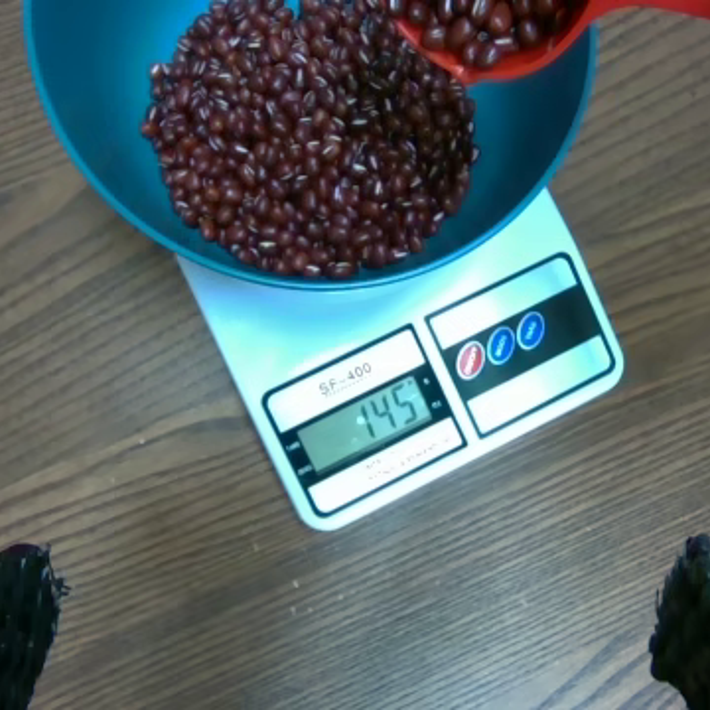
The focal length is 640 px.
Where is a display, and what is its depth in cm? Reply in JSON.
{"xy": [369, 423], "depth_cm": 26.1}
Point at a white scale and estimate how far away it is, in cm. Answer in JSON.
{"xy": [395, 375], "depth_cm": 26.0}
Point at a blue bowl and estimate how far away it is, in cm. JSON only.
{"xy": [97, 40], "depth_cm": 21.1}
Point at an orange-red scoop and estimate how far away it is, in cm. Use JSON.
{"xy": [521, 62], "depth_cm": 14.8}
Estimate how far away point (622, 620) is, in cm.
27.8
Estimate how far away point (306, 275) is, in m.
0.224
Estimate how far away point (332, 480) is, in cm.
25.7
